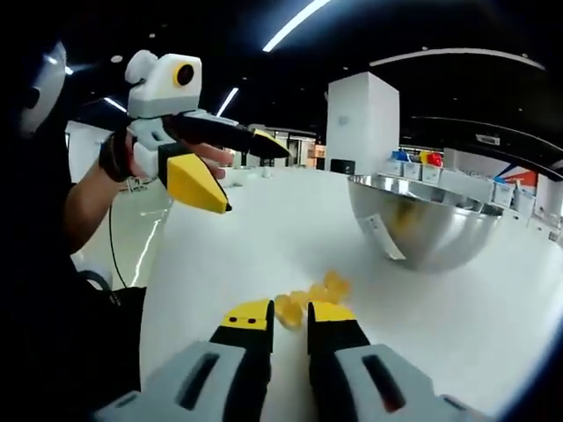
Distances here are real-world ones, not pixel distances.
The spot at (261,136) and the spot at (171,86) sit about eleven centimetres from each other.
The camera depth at the spot at (191,158) is ten centimetres.
The estimated depth of the spot at (171,86) from the camera is eleven centimetres.
In the comparison between the spot at (406,189) and the spot at (198,248), the closer to the camera is the spot at (198,248).
The distance separating the spot at (198,248) and the spot at (356,75) is roughly three hundred fifty-five centimetres.
Seen from the camera, the spot at (356,75) lies at a depth of two hundred forty-three centimetres.
